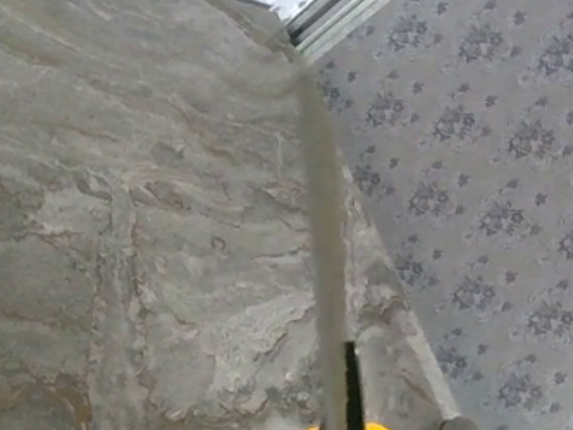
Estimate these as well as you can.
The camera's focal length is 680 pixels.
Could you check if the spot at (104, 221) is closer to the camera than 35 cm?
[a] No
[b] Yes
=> a
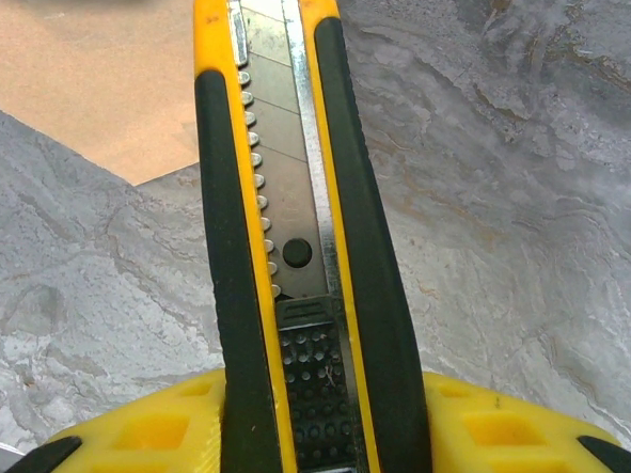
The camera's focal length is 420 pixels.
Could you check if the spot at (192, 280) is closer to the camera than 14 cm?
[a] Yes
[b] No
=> b
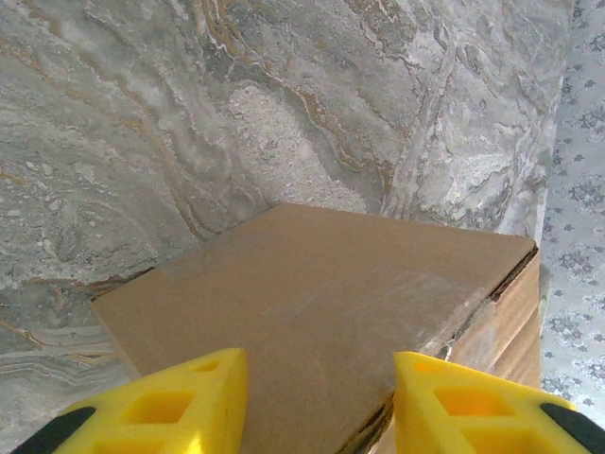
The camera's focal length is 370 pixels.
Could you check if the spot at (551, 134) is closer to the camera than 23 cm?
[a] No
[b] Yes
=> a
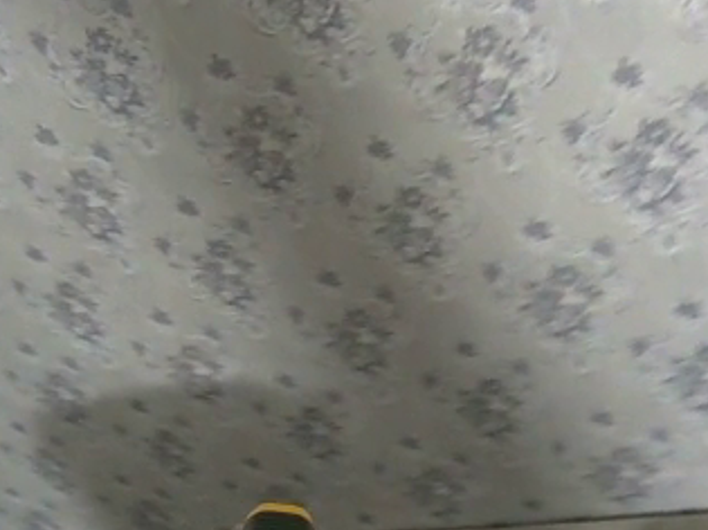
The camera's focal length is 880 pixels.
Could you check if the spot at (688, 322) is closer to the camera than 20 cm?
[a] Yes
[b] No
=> b
